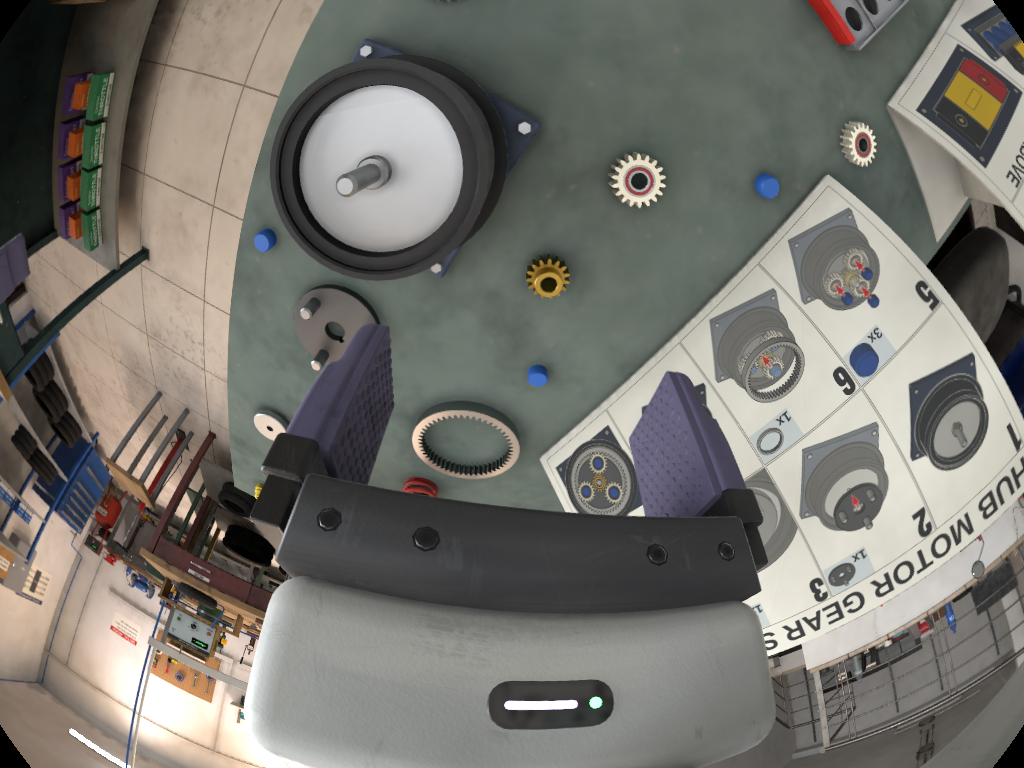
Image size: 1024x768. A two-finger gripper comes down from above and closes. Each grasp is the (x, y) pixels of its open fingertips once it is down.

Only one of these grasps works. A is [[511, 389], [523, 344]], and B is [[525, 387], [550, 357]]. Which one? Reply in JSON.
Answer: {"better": "B", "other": "misses"}

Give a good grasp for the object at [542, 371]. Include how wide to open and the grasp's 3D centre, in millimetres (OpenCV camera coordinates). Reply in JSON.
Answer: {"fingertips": [[516, 373], [560, 371]], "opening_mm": 41, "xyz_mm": [25, -11, 345]}

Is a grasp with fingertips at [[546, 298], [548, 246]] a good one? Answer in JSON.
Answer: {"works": true}

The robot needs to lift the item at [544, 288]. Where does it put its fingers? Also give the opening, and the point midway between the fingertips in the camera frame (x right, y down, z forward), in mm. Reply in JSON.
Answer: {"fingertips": [[512, 275], [581, 267]], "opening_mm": 54, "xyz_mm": [27, -86, 276]}

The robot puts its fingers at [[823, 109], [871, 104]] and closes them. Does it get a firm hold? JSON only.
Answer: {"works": false, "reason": "misses"}

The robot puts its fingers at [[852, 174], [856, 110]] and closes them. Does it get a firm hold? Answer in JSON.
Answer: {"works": true}

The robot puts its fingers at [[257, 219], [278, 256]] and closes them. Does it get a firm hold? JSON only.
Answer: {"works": true}

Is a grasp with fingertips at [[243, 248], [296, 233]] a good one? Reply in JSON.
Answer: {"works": true}

